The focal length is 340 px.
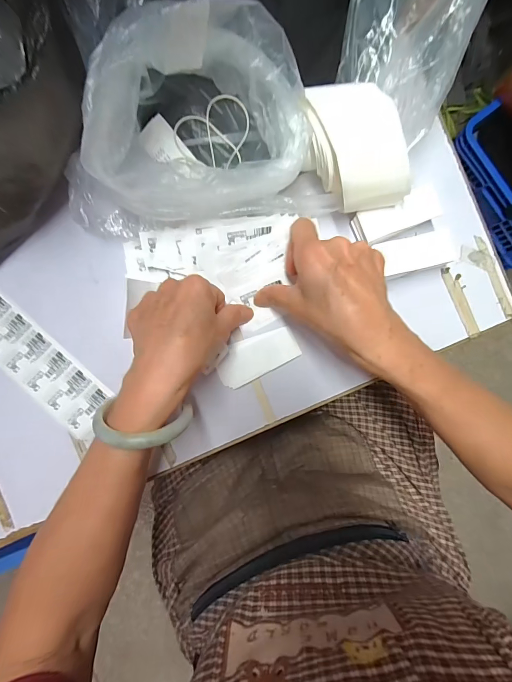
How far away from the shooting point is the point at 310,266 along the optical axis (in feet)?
0.843

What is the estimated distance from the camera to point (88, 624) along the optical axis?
0.242 metres

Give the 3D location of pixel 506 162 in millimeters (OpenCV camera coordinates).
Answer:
(681, -484, 906)

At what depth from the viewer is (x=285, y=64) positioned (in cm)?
25.3

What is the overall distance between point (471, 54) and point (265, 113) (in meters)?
1.212

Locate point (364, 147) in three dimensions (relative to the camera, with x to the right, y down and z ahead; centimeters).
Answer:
(8.7, -15.6, 27.0)

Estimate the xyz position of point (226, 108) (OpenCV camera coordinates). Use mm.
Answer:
(-26, -202, 291)

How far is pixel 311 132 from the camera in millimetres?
275

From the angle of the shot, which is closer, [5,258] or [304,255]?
[304,255]

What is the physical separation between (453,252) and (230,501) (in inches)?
13.81

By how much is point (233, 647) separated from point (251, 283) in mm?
276

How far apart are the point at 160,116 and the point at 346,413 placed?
357 millimetres

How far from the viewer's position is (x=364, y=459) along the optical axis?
390mm

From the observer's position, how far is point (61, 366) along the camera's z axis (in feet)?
1.059

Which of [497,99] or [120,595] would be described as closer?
[497,99]

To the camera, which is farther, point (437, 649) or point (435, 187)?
point (435, 187)

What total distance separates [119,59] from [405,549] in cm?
44.7

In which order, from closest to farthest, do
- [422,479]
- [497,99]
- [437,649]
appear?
1. [437,649]
2. [422,479]
3. [497,99]

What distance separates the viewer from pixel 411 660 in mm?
178

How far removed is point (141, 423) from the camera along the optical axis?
0.774ft

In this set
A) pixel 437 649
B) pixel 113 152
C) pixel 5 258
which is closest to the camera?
pixel 437 649

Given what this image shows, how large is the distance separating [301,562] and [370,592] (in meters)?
0.056

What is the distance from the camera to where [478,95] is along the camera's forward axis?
101.2 centimetres
